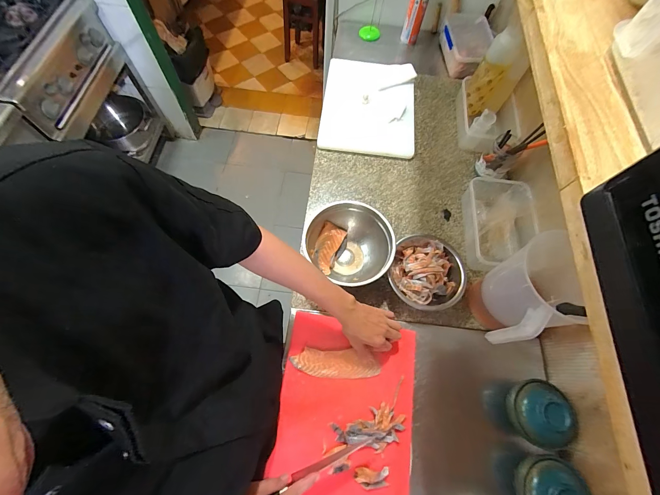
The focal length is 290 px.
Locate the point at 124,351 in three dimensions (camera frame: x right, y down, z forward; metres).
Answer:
(-0.171, 0.087, 0.241)

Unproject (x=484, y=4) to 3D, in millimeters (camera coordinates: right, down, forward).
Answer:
(591, -932, 1104)

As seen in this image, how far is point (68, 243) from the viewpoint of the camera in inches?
8.04

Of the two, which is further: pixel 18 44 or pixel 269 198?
pixel 269 198

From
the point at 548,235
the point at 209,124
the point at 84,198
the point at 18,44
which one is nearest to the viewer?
the point at 84,198

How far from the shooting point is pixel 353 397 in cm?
61.1

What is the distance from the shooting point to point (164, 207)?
0.921 ft

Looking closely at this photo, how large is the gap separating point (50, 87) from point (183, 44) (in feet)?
2.906

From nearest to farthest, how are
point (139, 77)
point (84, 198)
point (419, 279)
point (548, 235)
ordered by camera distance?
point (84, 198) → point (548, 235) → point (419, 279) → point (139, 77)

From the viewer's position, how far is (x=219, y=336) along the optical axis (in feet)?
1.217

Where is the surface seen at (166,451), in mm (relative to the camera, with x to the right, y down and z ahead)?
(-167, 209, 295)

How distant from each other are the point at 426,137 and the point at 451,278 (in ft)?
1.640

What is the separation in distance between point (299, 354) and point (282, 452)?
179mm

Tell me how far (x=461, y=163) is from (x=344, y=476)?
888 mm

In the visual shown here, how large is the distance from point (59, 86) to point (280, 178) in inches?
45.12

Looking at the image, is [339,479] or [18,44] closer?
[339,479]

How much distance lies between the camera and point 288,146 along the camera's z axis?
6.989 ft

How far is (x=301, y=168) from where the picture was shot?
6.596 feet

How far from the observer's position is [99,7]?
1.420 meters

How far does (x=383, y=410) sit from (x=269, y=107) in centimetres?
239.1

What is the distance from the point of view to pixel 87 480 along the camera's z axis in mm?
217

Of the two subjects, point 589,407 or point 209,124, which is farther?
point 209,124

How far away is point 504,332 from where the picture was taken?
1.807 ft
